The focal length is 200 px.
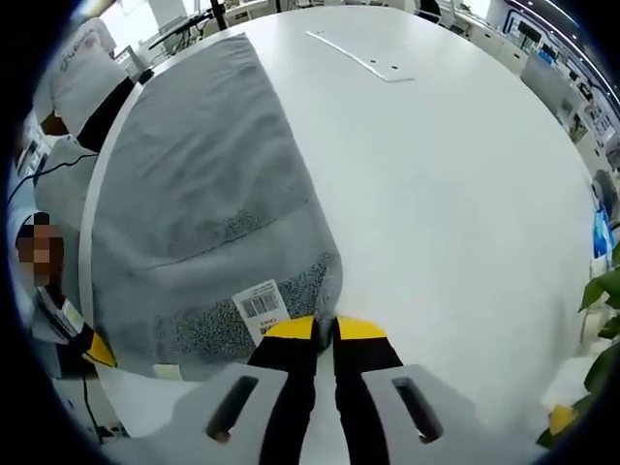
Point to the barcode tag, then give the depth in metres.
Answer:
[260, 304], 0.122 metres

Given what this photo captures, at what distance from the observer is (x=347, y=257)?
0.436 ft

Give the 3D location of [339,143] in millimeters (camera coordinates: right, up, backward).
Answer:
(18, 71, -166)

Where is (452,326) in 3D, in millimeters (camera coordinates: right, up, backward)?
(95, -72, -109)

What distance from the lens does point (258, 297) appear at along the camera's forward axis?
123 mm

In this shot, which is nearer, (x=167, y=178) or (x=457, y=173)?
(x=457, y=173)

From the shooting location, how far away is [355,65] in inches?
8.60

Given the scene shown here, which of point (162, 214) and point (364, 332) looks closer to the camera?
point (364, 332)

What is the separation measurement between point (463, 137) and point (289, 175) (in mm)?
188

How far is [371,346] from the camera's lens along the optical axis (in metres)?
0.076

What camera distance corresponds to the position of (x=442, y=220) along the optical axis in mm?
136

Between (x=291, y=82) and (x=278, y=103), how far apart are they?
0.048 metres

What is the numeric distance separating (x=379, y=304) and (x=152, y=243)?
19.6 cm

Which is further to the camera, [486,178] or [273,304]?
[486,178]

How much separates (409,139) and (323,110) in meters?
0.089

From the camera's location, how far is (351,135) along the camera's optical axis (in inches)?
6.63

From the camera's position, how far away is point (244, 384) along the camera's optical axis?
0.051 m

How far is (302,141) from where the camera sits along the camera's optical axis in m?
0.169
